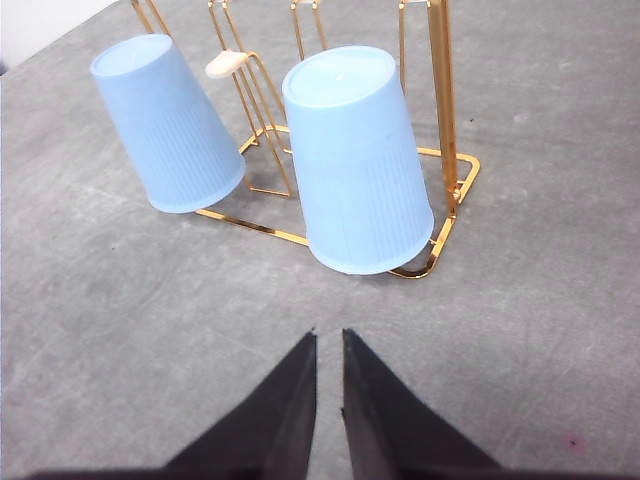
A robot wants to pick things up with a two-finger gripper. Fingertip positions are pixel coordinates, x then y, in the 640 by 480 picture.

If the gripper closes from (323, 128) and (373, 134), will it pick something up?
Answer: No

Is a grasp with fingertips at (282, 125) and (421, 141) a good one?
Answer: Yes

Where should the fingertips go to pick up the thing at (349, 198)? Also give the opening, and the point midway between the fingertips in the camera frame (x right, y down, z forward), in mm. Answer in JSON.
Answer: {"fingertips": [[274, 158], [431, 116]], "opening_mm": 84, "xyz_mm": [12, -52, 235]}

